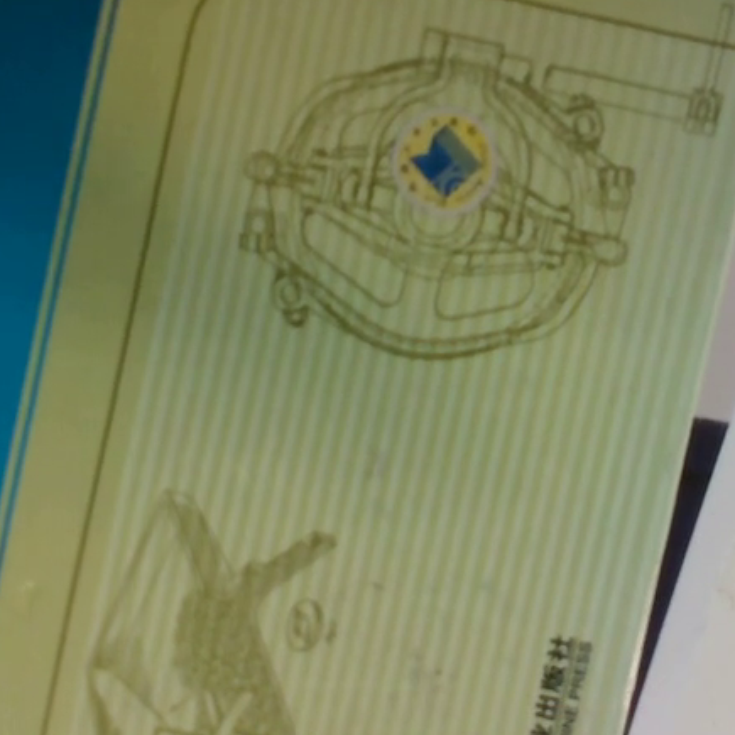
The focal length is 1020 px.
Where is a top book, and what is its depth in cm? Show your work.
Position in the image: (389, 271)
Edges: (43, 323), (682, 455)
Size in the image = √((682 − 43)² + (455 − 323)²) = 652 px
True size ≈ 11.1 cm
Depth = focal length × true size ÷ size in the image = 1020 × 11.1 ÷ 652 = 17.4 cm
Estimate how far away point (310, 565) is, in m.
0.18
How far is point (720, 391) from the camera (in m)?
0.20
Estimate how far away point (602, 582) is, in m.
0.18
